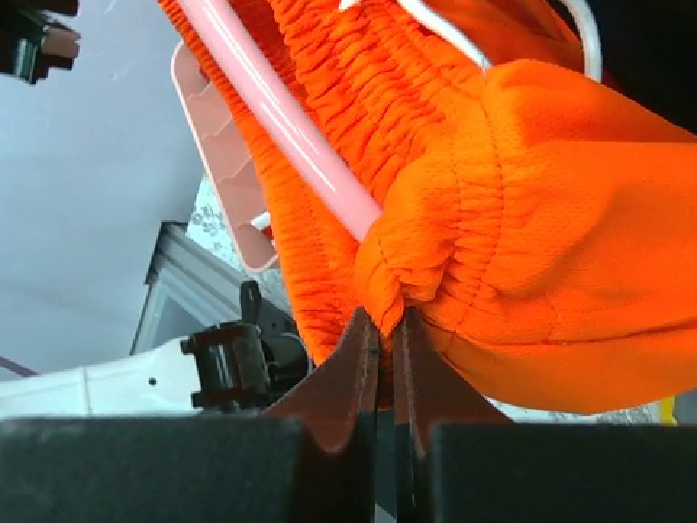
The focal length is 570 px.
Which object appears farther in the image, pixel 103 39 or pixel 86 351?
pixel 86 351

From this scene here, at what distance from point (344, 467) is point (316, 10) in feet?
0.53

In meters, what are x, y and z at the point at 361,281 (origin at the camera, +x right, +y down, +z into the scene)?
(0.003, 0.005, 0.131)

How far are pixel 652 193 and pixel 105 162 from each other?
694 millimetres

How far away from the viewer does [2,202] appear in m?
0.65

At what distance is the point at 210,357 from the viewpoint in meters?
0.51

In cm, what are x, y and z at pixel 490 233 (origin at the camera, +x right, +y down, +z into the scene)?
(3.3, -0.6, 13.1)

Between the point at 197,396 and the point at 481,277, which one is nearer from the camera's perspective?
the point at 481,277

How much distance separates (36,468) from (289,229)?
135 mm

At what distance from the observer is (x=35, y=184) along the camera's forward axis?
2.183 ft

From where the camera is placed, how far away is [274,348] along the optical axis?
0.59 m

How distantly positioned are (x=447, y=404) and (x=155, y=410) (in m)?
0.45

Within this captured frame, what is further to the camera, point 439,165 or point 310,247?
point 310,247

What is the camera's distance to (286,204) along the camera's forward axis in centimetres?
16.9

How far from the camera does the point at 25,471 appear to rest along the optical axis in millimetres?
35

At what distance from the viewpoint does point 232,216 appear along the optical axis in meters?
0.59

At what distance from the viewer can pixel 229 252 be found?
0.72 meters

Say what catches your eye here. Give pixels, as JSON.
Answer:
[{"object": "hanger", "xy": [257, 81]}]
